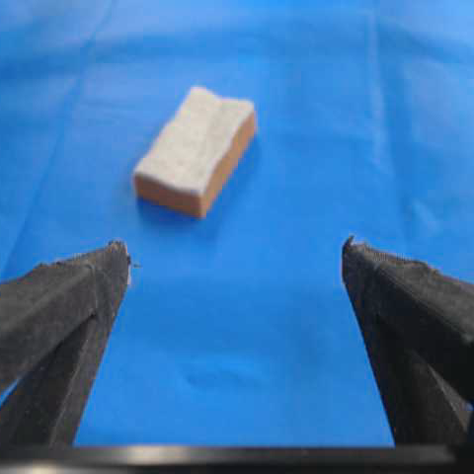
Exceeds 0.04 m in width: the sponge at (x=197, y=150)?
a) No b) Yes
-> b
